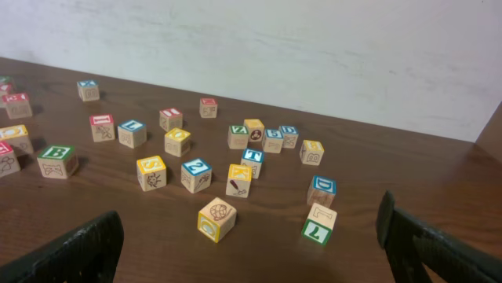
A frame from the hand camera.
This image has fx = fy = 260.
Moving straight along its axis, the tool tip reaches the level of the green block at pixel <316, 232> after 0.152 m.
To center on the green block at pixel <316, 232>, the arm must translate right.
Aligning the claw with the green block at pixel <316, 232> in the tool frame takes 0.077 m right and 0.147 m down.
